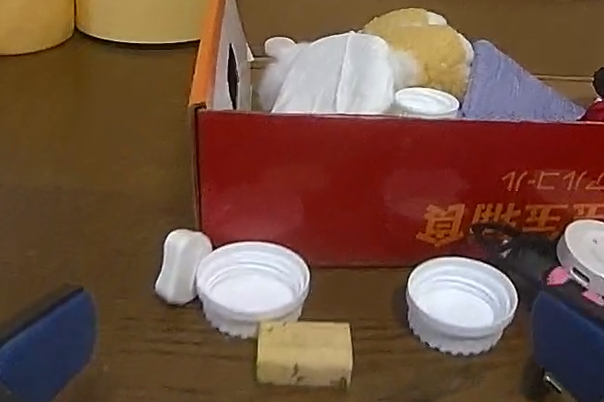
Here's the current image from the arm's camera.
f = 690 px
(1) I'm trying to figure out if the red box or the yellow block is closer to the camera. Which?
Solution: The yellow block.
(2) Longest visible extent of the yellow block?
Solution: Approximately 3.1 cm.
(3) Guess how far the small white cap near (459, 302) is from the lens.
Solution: Approximately 23.8 cm.
